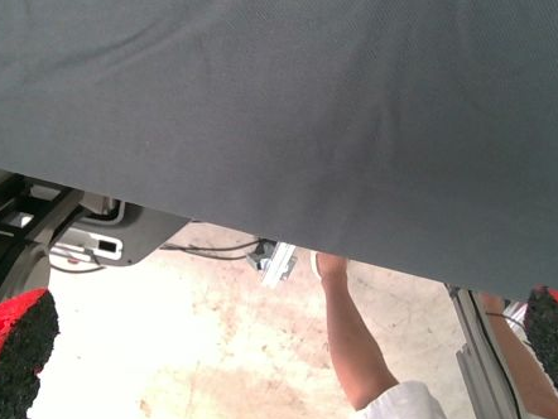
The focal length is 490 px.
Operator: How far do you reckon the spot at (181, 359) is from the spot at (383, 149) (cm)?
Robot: 157.0 centimeters
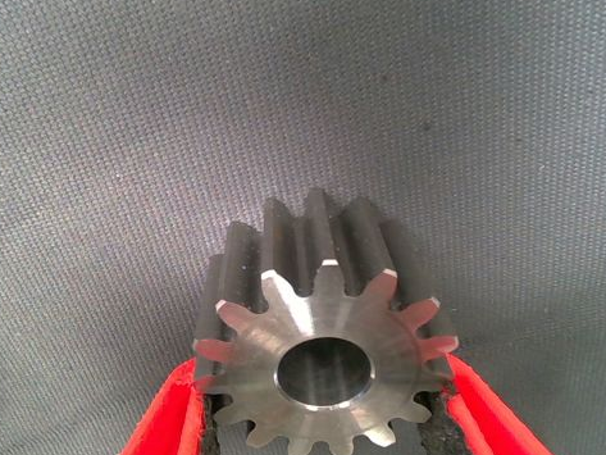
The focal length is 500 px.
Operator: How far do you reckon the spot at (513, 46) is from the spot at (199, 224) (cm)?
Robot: 5.9 centimeters
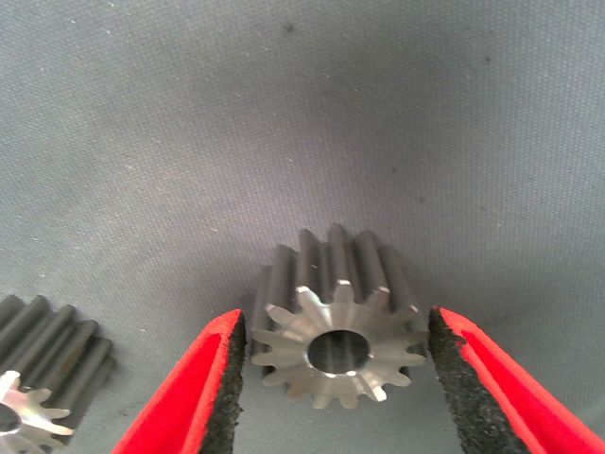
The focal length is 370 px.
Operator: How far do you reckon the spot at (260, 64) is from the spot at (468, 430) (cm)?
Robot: 8.7 centimeters
